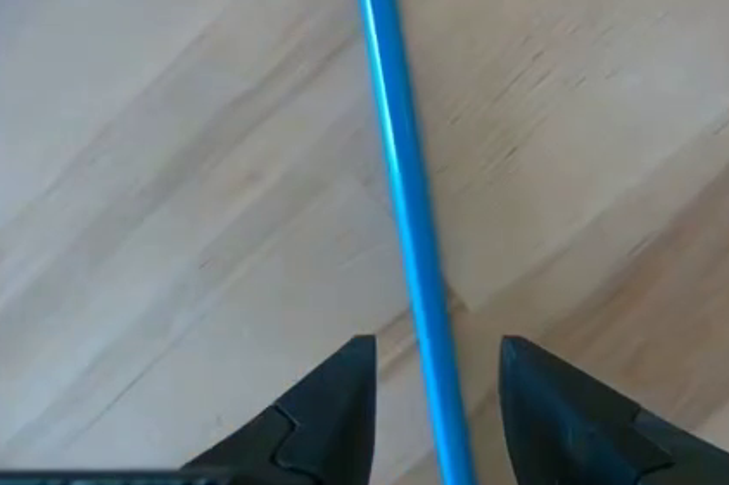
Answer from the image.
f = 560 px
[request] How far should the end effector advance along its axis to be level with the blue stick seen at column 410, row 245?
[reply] About 0.8 inches
